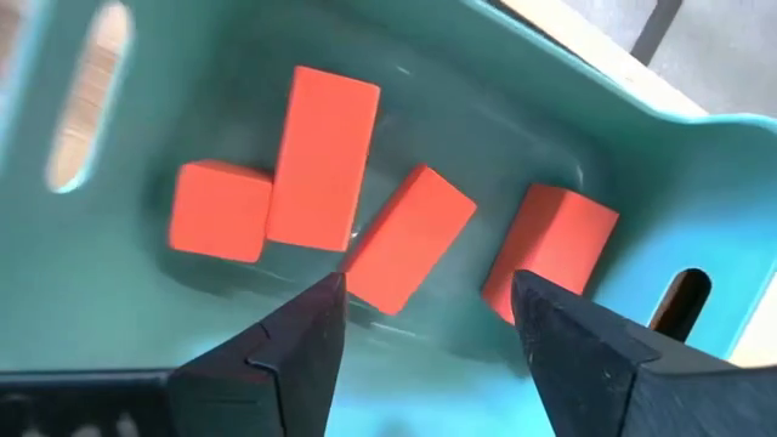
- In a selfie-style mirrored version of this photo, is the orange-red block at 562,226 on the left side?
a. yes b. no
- a. yes
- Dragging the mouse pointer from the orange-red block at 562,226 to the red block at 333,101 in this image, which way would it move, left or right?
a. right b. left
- b. left
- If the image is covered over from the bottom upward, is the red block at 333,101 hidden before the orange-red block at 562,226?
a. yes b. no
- b. no
